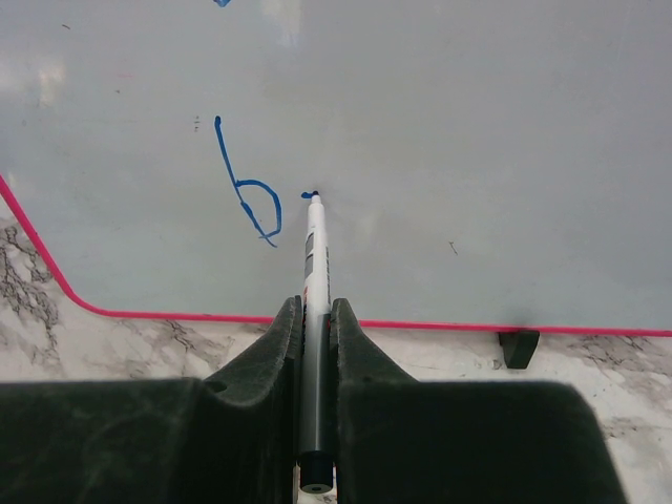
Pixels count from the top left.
Query: Let me know the depth of the marker near [314, 247].
(A) 3 inches
(B) 7 inches
(C) 2 inches
Result: (B)
Query: Guess how far the spot at pixel [319, 303] is from the lens.
(A) 6 inches
(B) 12 inches
Result: (A)
Query: Is the spot at pixel [296, 452] nearer the camera than the spot at pixel [281, 254], or is it the reverse?
(A) the spot at pixel [281, 254]
(B) the spot at pixel [296, 452]
Result: (B)
Query: What's the camera depth reading for the spot at pixel [312, 482]?
(A) 3 inches
(B) 6 inches
Result: (A)
Query: Say the depth of the spot at pixel [312, 72].
(A) 6 inches
(B) 13 inches
Result: (A)
